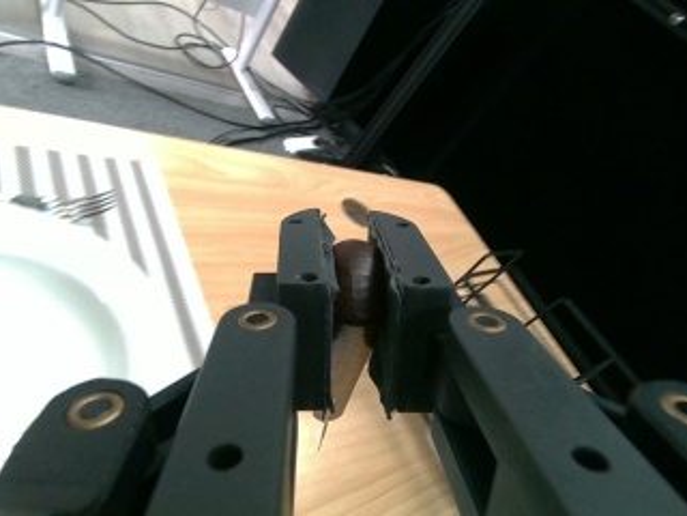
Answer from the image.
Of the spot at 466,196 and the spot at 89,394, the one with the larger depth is the spot at 466,196.
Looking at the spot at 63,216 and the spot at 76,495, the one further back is the spot at 63,216.
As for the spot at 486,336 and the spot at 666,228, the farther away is the spot at 666,228.
